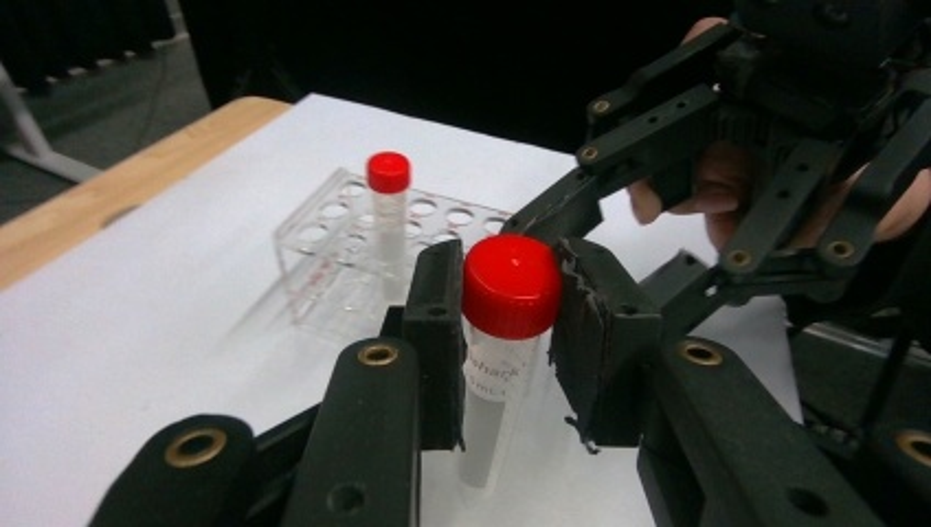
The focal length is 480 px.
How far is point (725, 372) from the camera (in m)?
0.065
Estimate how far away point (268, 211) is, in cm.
39.3
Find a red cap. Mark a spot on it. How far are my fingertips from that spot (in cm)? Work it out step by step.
Where the fingertips would meet: at (506, 295), depth ~ 11.4 cm
Red cap: at (389, 165), depth ~ 22.2 cm
Ahead = object depth - fingertip depth = 22.2 - 11.4 = 10.8 cm
Right of the fingertips ~ -4.5 cm
Down from the fingertips ~ -5.3 cm
Straight-line distance = sqrt(ahead**2 + right**2 + down**2) = sqrt(10.8**2 + (-4.5)**2 + (-5.3)**2) = 12.8 cm
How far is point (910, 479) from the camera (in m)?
0.053
